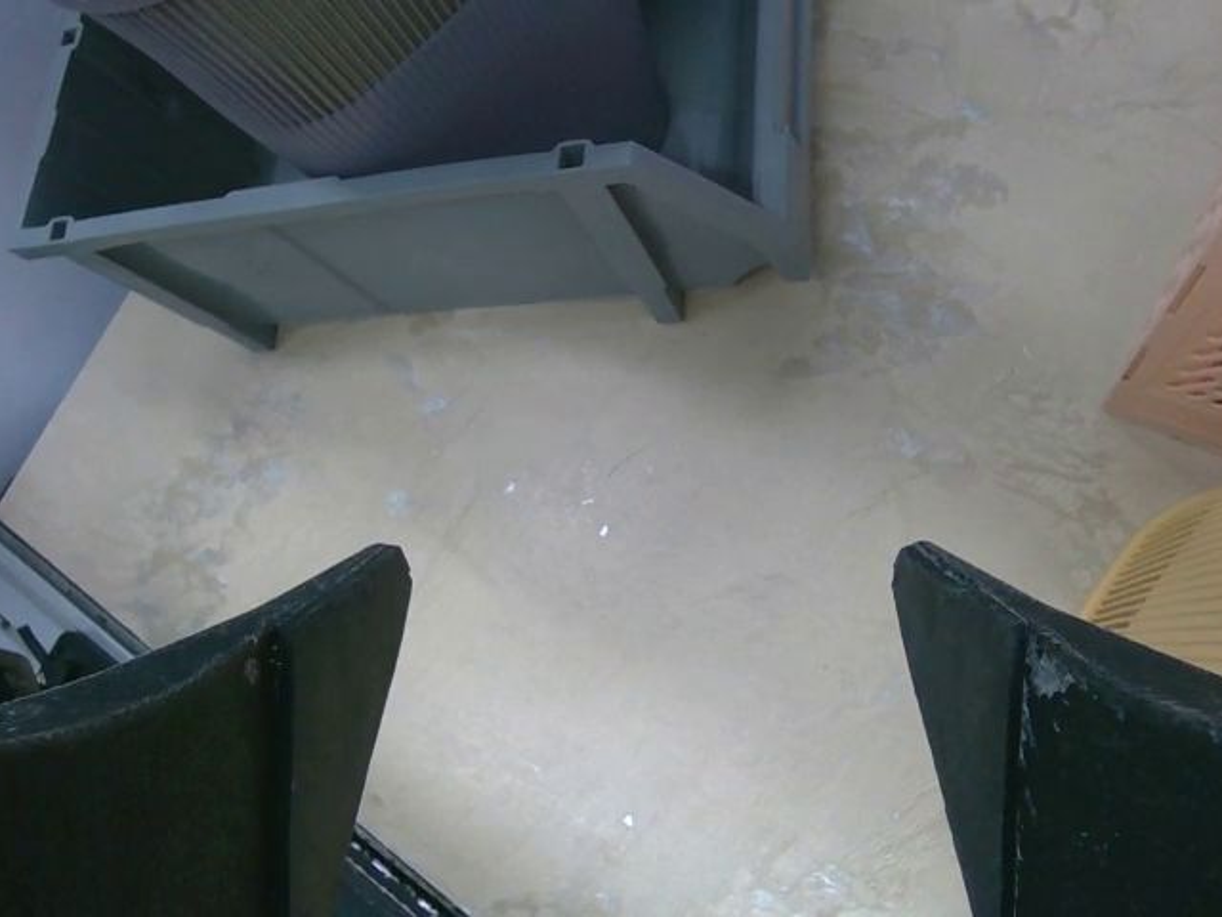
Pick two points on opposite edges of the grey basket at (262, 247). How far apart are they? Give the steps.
Actual size ~ 45.8 cm
Edges: (31, 190), (809, 159)
Size in the image = sqrt((809 - 31)**2 + (190 - 159)**2) = 779 px
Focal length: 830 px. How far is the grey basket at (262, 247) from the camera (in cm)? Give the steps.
Depth = focal length * actual size / size in the image = 830 * 45.8 / 779 = 48.8 cm
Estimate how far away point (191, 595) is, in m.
0.585
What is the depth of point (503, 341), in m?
0.558
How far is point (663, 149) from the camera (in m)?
0.551
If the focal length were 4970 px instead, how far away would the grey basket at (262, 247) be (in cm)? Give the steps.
Depth = focal length * actual size / size in the image = 4970 * 45.8 / 779 = 292.2 cm
